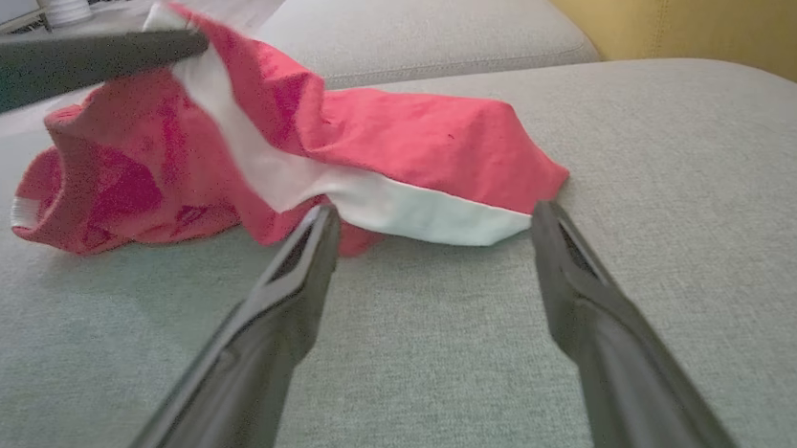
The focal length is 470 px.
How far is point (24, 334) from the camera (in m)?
0.222
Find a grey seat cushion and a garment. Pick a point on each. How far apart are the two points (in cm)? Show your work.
Grey seat cushion: pixel (411, 9), depth: about 74.7 cm
Garment: pixel (211, 143), depth: about 22.2 cm
Offset across the image: about 26.4 cm
Depth offset = 74.7 - 22.2 = 52.5 cm
Total distance = sqrt(offset across the image^2 + depth offset^2) = sqrt(26.4^2 + 52.5^2) = 58.8 cm
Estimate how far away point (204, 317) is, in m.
0.221
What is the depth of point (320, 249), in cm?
9.6
